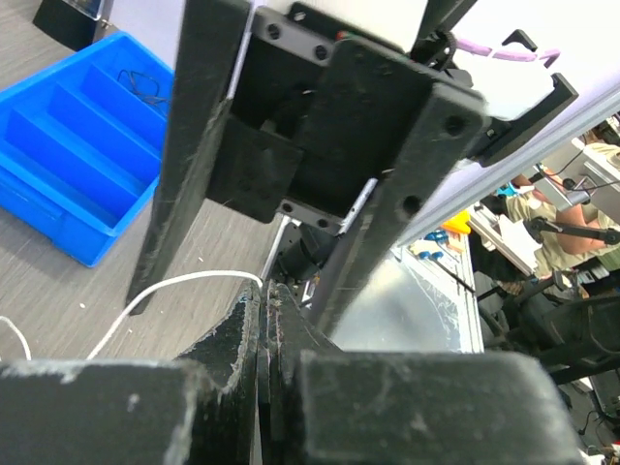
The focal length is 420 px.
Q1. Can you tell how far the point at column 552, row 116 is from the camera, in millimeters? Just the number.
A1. 451

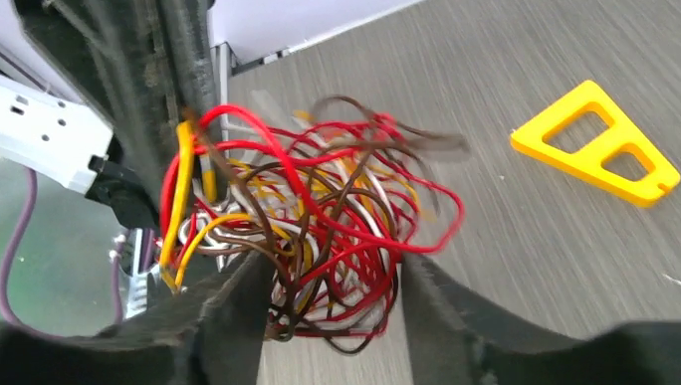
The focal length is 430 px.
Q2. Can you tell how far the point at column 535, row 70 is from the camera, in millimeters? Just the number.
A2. 458

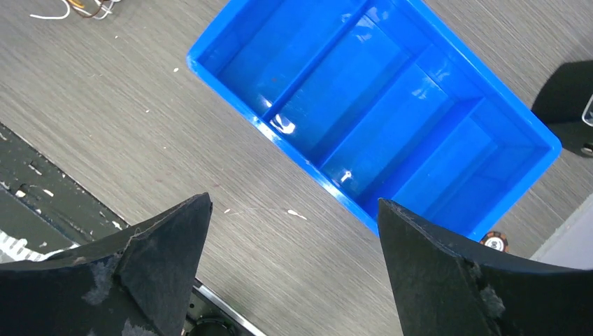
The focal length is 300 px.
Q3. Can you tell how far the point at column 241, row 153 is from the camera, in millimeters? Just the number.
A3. 384

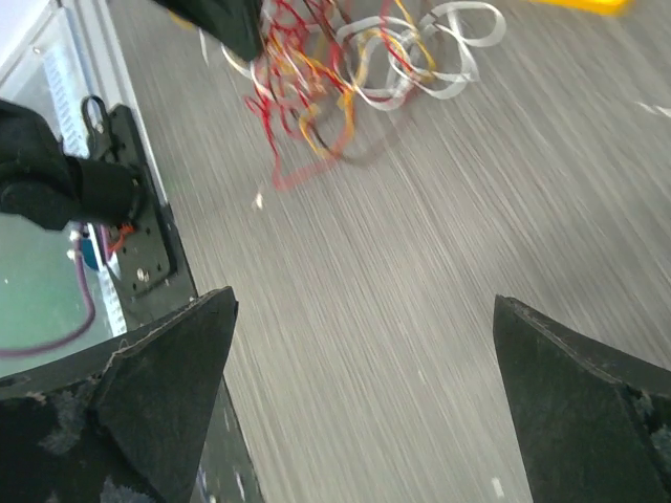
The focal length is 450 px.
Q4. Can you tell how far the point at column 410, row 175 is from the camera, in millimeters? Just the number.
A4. 317

